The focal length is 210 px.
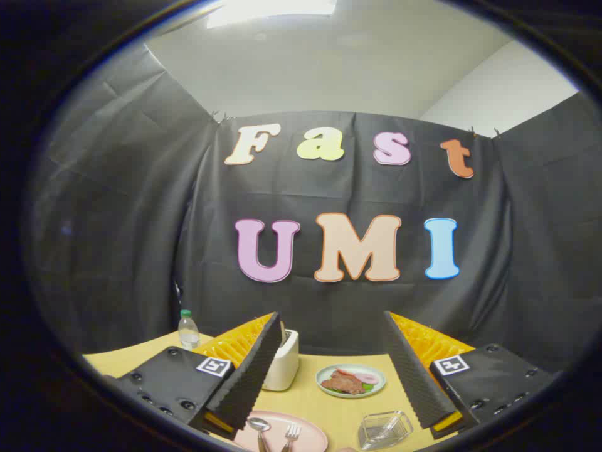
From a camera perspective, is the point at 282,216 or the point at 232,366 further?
the point at 282,216

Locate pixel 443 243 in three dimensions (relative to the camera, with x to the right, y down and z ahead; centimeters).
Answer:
(59.0, 7.9, 70.9)

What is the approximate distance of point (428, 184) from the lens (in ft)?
2.600

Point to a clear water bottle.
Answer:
(188, 331)

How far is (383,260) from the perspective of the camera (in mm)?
749

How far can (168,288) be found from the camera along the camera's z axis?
816mm

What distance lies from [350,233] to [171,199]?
2.982 feet

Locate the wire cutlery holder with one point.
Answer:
(384, 429)

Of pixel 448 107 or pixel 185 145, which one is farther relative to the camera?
pixel 448 107

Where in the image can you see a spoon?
(259,427)

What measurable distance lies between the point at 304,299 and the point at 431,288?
52.6cm

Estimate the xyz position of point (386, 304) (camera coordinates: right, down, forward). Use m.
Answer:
(0.328, 0.359, 0.704)

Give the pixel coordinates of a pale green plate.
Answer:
[329, 384]

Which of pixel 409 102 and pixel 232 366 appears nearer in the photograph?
pixel 232 366

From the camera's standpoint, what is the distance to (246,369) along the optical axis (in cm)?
7.0

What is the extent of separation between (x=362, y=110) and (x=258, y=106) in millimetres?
1204

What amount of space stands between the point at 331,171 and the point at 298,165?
0.522ft

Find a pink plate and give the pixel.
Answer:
[307, 428]

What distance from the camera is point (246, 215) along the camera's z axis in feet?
2.995

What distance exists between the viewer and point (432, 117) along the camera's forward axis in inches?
62.48

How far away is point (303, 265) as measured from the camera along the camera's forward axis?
0.807m

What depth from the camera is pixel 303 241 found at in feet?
2.734

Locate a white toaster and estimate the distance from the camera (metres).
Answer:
(283, 364), 0.377 metres
